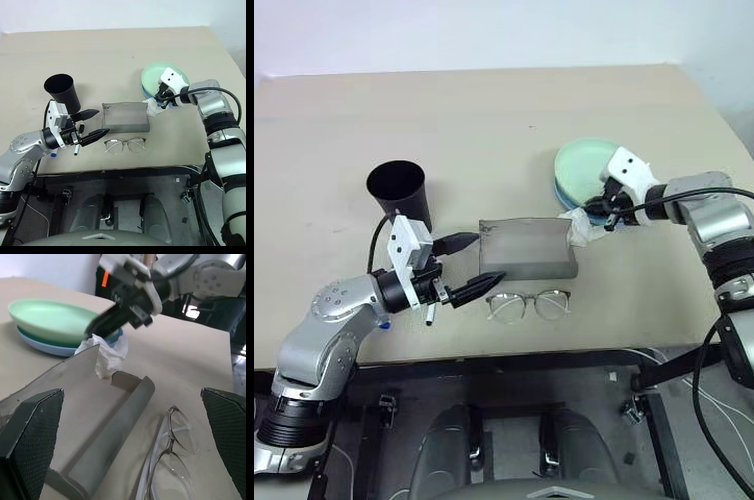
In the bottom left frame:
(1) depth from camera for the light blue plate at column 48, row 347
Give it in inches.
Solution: 12.2 inches.
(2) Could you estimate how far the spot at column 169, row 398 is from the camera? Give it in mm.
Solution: 274 millimetres.
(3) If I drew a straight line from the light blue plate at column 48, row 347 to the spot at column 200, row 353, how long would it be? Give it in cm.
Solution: 31.1 centimetres.
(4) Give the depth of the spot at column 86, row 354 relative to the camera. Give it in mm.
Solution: 257 millimetres.
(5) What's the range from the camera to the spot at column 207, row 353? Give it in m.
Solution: 0.448 metres.
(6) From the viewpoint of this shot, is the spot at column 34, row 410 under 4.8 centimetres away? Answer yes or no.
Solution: No.
